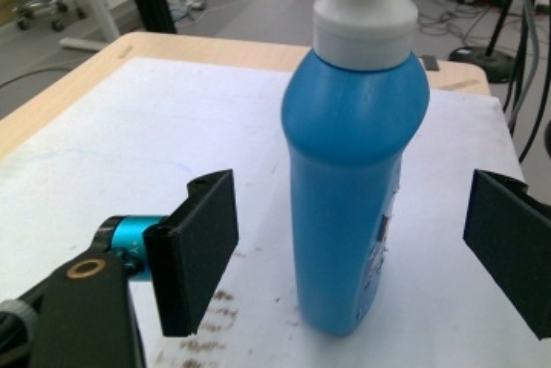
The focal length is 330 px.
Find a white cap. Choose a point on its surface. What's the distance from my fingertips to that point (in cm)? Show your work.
Where the fingertips would meet: pixel (351, 205), depth ≈ 11.4 cm
White cap: pixel (365, 28), depth ≈ 9.5 cm
Forward = object depth − fingertip depth = 9.5 − 11.4 = -1.9 cm
Right of the fingertips ≈ 0.2 cm
Down from the fingertips ≈ -5.2 cm
Straight-line distance = √(forward² + right² + down²) = √((-1.9)² + 0.2² + (-5.2)²) = 5.5 cm
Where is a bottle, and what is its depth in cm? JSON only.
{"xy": [355, 101], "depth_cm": 10.4}
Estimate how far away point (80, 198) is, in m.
0.290
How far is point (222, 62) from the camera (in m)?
0.490
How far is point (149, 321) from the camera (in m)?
0.218
